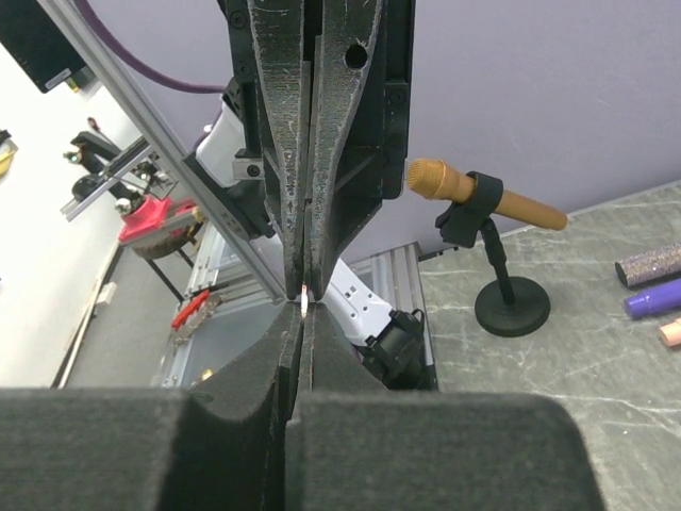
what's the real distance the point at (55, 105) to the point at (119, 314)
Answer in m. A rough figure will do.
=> approximately 1.57 m
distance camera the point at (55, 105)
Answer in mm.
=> approximately 3076 mm
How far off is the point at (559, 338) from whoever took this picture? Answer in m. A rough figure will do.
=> approximately 0.67 m
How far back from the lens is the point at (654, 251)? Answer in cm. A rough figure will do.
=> approximately 66 cm
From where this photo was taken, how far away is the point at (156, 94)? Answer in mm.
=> approximately 693 mm
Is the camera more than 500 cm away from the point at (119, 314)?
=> no
